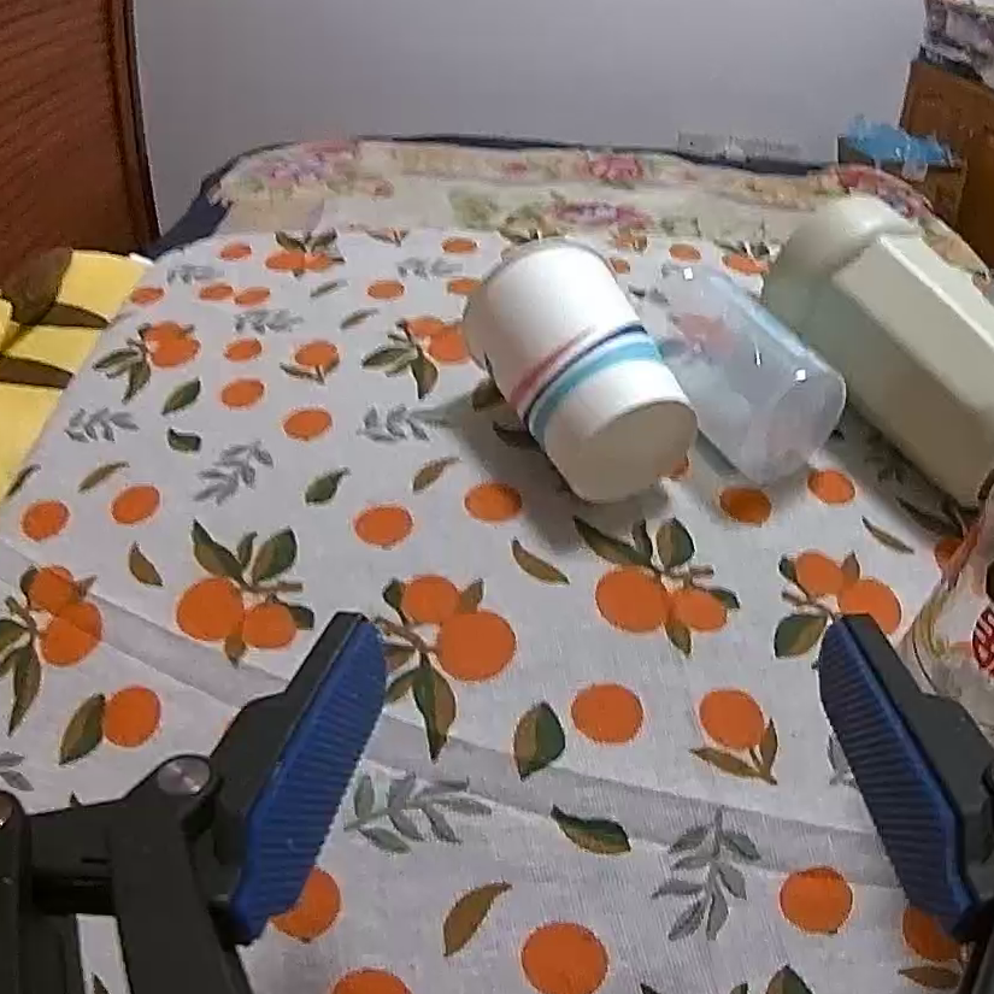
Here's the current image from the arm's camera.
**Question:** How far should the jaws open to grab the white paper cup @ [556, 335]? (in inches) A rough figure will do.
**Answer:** 2 inches.

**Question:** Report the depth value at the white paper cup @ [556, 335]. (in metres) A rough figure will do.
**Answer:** 0.26 metres.

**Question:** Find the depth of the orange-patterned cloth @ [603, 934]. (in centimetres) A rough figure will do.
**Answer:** 15 centimetres.

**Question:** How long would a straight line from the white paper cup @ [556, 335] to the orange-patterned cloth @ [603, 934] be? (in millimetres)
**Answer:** 192 millimetres.

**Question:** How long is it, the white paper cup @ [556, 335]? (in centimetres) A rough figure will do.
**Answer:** 10 centimetres.

